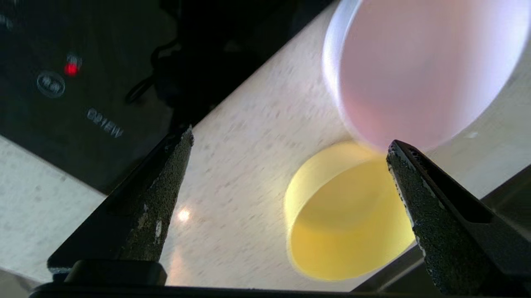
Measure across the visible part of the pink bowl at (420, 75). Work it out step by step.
Real span ≈ 12.0 cm
Edge pixels: (324, 75), (510, 75)
Span in the image = 510 - 324 = 186 px
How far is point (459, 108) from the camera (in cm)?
19.5
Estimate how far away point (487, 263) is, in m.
0.065
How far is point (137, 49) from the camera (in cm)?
14.8
